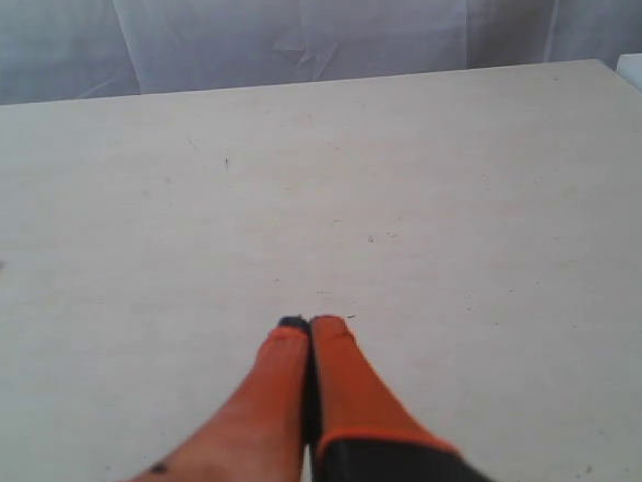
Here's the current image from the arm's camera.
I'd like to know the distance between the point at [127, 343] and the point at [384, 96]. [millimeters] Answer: Approximately 408 mm.
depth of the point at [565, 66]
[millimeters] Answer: Approximately 650 mm.
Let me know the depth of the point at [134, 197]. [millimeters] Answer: Approximately 486 mm.
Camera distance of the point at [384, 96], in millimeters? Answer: Approximately 619 mm.
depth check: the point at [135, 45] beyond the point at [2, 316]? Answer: Yes.
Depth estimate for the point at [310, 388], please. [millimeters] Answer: Approximately 101 mm.
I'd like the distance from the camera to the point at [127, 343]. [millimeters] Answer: Approximately 351 mm.
